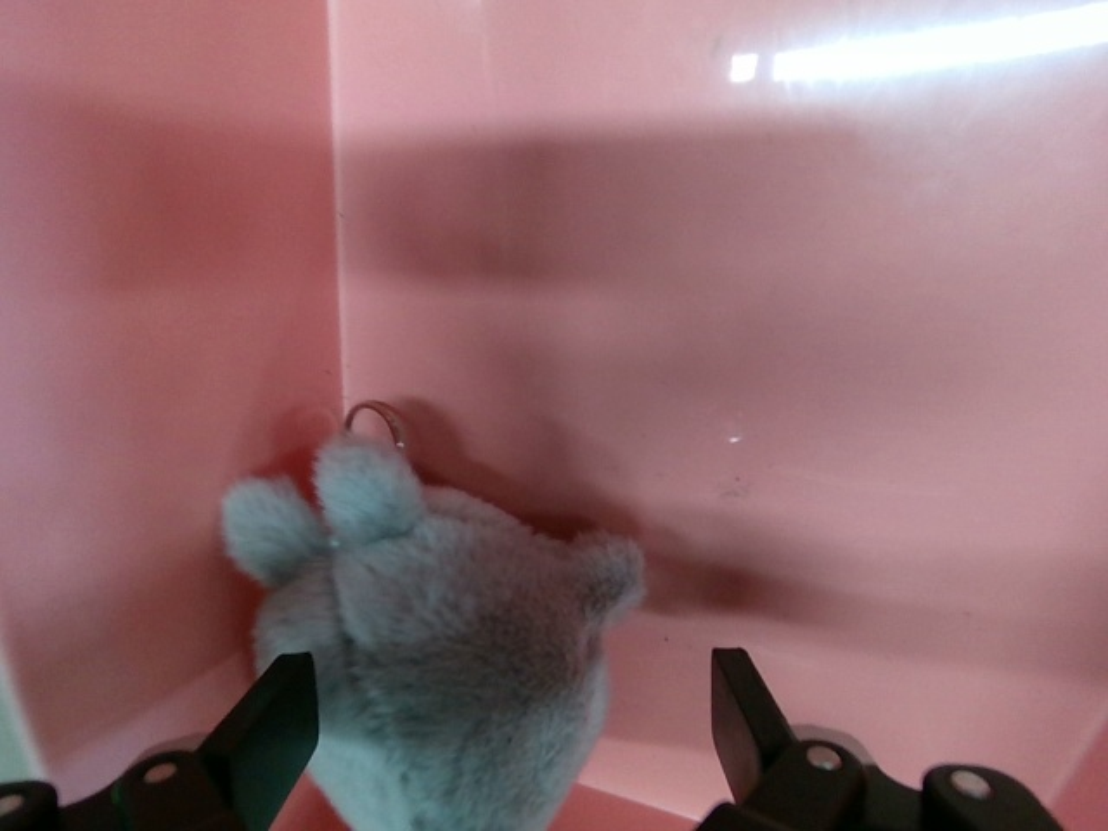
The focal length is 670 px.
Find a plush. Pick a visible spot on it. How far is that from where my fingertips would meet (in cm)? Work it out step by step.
Where the fingertips would meet: pixel (513, 662), depth ≈ 16.4 cm
Plush: pixel (452, 624), depth ≈ 14.1 cm
Ahead = object depth − fingertip depth = 14.1 − 16.4 = -2.3 cm
Right of the fingertips ≈ -1.1 cm
Down from the fingertips ≈ -1.6 cm
Straight-line distance = √(ahead² + right² + down²) = √((-2.3)² + (-1.1)² + (-1.6)²) = 3.0 cm
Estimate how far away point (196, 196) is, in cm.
13.2
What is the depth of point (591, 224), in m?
0.16
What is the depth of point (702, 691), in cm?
20.3
